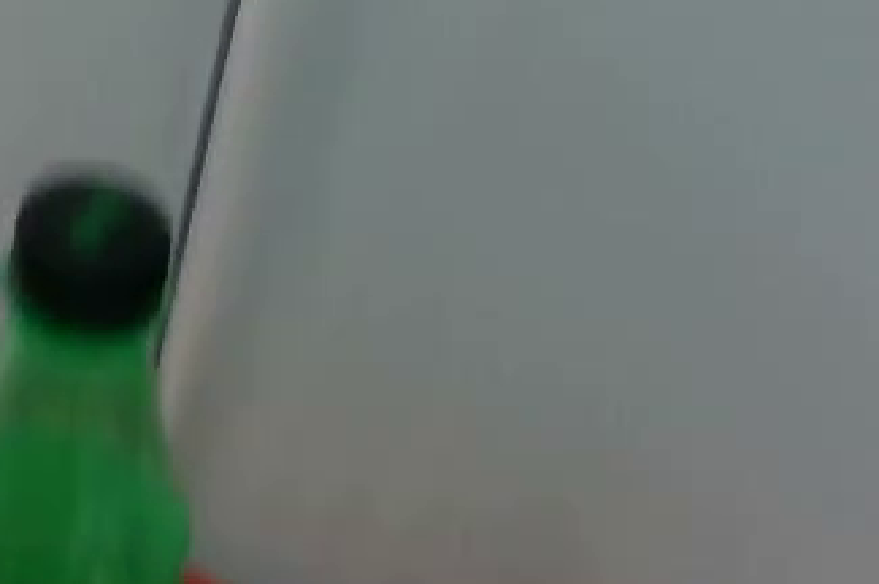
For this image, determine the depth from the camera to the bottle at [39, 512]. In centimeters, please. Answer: Around 33.6 cm
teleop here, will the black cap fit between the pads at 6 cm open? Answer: Yes
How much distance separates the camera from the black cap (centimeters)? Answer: Around 29.8 cm
